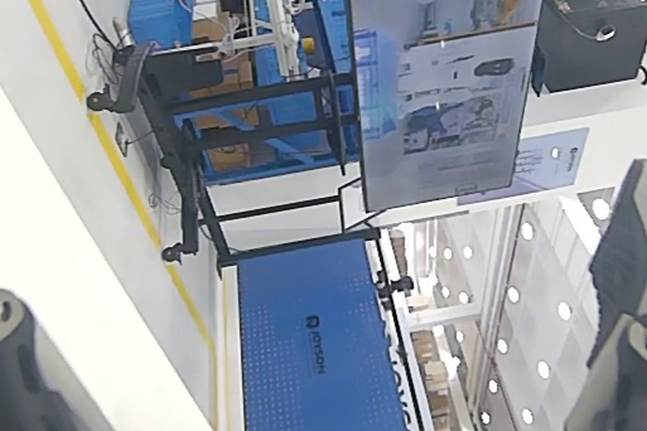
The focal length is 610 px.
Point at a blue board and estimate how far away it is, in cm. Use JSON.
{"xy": [315, 354], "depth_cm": 373.4}
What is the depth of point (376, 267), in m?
4.148
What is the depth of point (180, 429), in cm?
68.4
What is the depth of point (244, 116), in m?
3.280
